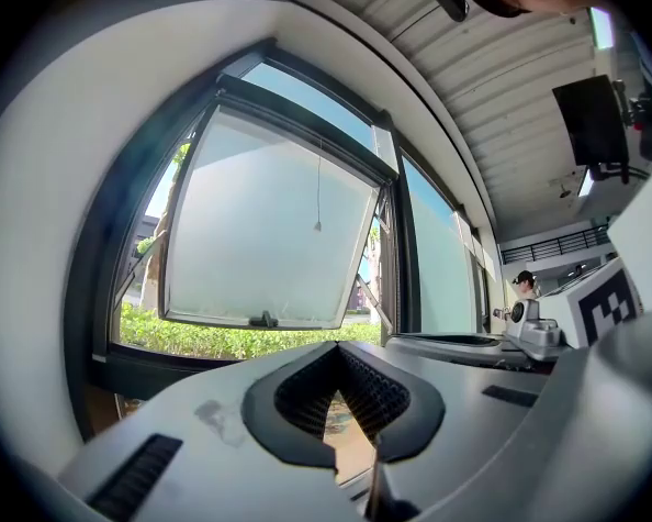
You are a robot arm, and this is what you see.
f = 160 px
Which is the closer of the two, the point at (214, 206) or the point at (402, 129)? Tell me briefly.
The point at (214, 206), by the look of it.
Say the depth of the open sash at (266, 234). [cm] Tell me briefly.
Estimated at 61.1 cm.
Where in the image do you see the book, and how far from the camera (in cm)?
I don't see any book in this image.
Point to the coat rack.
I don't see the coat rack anywhere in the frame.
